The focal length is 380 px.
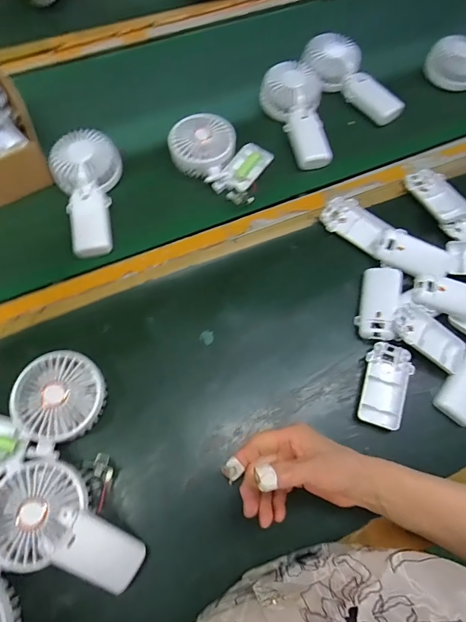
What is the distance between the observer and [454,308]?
0.48 meters

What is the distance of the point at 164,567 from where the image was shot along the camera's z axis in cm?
37.8

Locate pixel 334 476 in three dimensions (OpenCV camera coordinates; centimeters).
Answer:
(8.6, 13.9, 32.1)

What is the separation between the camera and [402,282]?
0.48 metres

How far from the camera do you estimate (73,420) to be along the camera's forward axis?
38.4 centimetres

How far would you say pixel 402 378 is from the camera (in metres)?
0.44

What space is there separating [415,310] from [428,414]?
0.398ft

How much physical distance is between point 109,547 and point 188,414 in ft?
0.48

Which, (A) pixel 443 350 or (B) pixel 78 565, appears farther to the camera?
(A) pixel 443 350

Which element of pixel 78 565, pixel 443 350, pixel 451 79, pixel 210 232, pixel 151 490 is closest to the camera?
pixel 78 565

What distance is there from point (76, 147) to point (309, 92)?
0.35 metres

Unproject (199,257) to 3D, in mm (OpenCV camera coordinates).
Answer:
(-43, -70, 499)

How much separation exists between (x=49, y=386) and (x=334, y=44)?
25.86 inches

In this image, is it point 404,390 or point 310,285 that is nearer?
point 404,390

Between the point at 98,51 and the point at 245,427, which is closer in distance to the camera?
the point at 245,427

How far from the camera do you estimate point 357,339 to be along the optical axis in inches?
18.48

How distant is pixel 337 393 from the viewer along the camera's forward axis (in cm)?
43.8

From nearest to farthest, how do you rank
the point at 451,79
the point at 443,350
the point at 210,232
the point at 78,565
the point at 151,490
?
the point at 78,565 < the point at 151,490 < the point at 443,350 < the point at 210,232 < the point at 451,79

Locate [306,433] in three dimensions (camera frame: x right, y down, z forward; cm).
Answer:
(6.7, 11.1, 34.6)

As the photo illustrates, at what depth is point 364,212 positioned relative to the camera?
20.53 inches

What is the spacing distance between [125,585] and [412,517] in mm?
268

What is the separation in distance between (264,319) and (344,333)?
0.328 feet

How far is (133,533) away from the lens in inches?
15.27
